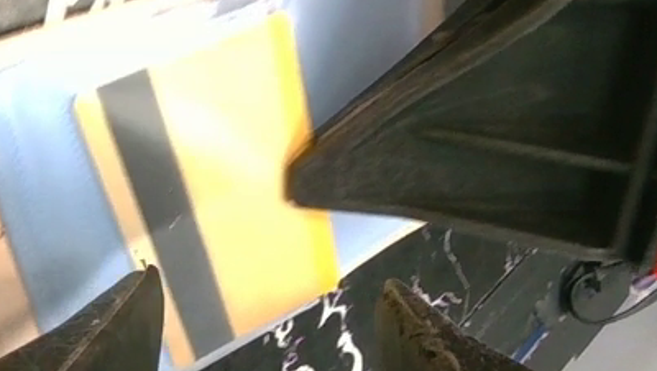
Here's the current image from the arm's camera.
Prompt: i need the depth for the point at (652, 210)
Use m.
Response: 0.159 m

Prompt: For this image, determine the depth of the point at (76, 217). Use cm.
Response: 15.5 cm

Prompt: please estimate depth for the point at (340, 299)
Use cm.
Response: 24.9 cm

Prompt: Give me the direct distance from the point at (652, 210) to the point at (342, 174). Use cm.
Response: 7.1 cm

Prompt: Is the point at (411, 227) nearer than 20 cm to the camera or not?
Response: No

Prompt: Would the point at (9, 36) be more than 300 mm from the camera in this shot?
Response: No

